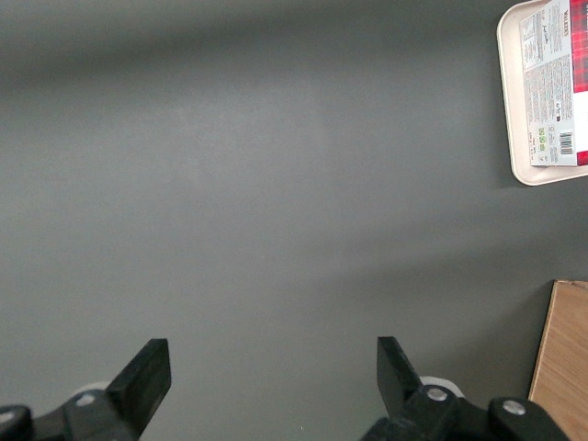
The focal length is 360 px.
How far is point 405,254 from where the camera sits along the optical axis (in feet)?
1.854

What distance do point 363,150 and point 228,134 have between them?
0.208 metres

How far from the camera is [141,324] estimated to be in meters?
0.600

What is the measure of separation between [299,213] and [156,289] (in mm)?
268

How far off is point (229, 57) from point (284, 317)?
41.4cm

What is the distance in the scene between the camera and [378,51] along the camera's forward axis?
519mm

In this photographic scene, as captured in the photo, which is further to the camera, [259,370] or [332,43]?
[259,370]

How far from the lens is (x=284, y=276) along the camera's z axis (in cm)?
57.8

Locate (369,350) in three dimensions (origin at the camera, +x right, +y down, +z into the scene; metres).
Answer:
(0.123, 0.211, 0.599)

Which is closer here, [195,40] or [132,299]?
[195,40]

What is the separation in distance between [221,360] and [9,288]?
1.228ft

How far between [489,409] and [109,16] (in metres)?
0.645

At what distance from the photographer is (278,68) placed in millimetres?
526

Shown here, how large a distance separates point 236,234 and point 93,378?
1.207ft

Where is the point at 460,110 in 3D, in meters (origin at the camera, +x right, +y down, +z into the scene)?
(0.244, -0.170, 0.526)

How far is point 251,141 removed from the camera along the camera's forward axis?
21.46 inches

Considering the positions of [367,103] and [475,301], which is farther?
[475,301]

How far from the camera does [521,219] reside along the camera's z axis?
547mm

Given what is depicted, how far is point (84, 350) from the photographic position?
609 millimetres

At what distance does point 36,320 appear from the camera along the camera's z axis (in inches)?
23.65

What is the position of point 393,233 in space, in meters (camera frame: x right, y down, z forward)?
(0.153, 0.013, 0.561)
